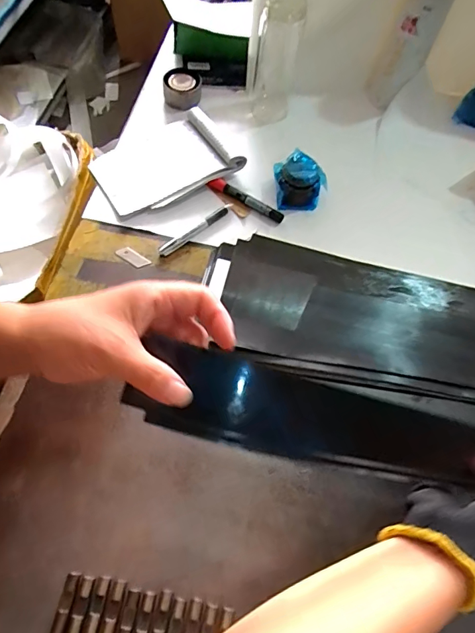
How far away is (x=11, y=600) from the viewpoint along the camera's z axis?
38.7 centimetres

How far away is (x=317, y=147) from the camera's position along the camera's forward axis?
27.35 inches

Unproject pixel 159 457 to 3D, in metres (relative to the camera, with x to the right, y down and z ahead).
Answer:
(-0.084, 0.151, 0.455)

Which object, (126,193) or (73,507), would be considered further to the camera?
(126,193)

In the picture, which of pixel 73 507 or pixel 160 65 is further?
pixel 160 65

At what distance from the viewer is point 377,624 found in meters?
0.261

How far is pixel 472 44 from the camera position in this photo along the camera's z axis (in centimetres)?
71.6

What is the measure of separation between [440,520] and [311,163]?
1.557 ft

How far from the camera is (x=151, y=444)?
0.461 meters

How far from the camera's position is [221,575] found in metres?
0.414

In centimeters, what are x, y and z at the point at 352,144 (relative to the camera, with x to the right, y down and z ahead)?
(18.4, -27.5, 70.4)

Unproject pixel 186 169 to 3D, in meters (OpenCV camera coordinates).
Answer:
(-0.075, -0.213, 0.630)

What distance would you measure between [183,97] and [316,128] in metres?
0.221

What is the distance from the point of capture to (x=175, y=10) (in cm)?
75.8

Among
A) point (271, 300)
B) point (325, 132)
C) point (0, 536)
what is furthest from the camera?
point (325, 132)

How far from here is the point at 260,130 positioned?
0.708m

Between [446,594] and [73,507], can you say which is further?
[73,507]

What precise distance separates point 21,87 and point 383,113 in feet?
4.120

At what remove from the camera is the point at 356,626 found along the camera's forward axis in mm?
259

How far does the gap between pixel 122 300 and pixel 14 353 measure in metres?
0.074

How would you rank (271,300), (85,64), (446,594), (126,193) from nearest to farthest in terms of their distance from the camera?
(446,594)
(271,300)
(126,193)
(85,64)

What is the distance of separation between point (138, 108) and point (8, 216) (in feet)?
1.277

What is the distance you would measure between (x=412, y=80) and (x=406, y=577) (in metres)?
0.735
